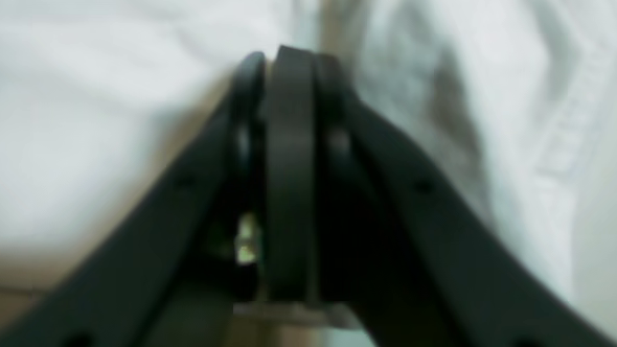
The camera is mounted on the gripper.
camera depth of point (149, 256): 71 mm
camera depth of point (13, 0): 128 mm
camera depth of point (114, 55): 130 mm
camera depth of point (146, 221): 77 mm
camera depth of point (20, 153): 130 mm
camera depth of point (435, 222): 76 mm
